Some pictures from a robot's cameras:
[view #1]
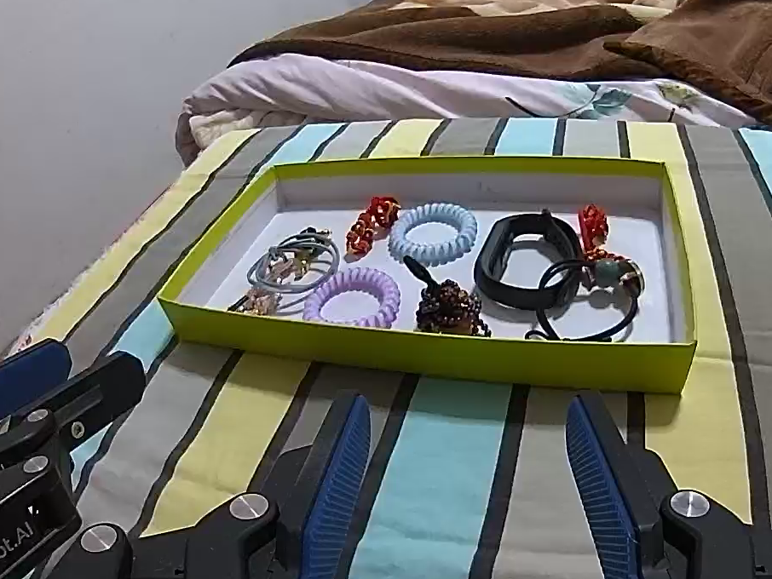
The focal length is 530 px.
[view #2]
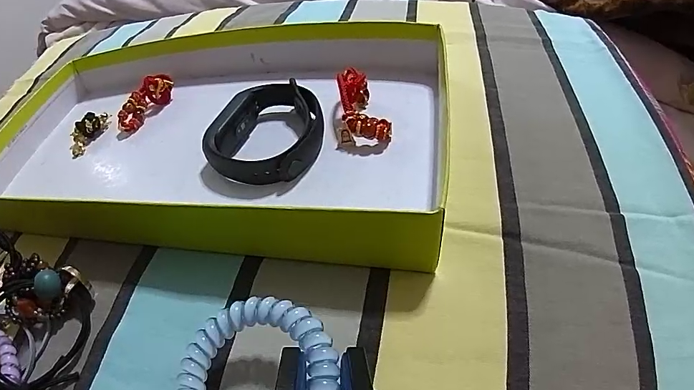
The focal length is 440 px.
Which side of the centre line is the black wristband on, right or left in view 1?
right
